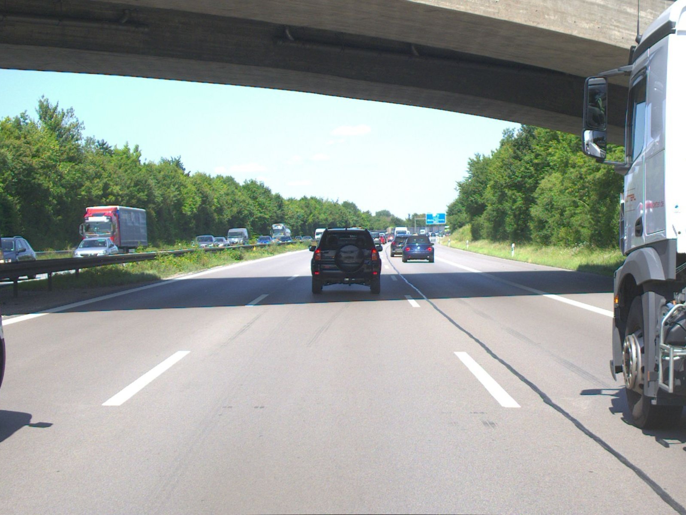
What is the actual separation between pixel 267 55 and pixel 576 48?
866 centimetres

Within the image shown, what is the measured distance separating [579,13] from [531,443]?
2417cm

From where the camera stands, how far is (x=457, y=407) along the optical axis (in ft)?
42.2

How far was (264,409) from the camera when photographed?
1265 cm

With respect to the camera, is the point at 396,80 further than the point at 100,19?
Yes

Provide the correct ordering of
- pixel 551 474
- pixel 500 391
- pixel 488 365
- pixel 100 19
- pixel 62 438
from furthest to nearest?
pixel 100 19 > pixel 488 365 > pixel 500 391 > pixel 62 438 > pixel 551 474

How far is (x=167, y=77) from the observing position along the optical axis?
43.3m

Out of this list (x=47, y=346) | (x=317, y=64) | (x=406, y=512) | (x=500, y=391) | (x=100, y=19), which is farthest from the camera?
(x=317, y=64)

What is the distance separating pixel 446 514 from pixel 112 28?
3008 centimetres

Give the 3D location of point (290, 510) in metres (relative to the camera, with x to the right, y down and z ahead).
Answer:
(-0.29, 1.41, 8.21)

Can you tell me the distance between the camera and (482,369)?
16512 mm

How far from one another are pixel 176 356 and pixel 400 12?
1549cm

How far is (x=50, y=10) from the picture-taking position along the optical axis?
116 ft

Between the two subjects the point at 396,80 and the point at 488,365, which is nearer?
the point at 488,365

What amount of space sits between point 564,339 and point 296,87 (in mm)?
26425

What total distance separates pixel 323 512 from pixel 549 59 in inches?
1267

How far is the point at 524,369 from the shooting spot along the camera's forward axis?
54.1 ft

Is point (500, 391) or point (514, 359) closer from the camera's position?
point (500, 391)

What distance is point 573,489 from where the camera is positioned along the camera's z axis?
345 inches

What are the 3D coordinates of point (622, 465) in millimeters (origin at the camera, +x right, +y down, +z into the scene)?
(1868, 1377, 9801)

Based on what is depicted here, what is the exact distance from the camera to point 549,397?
13851 mm

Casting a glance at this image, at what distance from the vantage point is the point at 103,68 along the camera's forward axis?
41051 mm

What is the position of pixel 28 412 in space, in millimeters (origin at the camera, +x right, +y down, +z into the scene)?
(-2646, 1292, 12382)
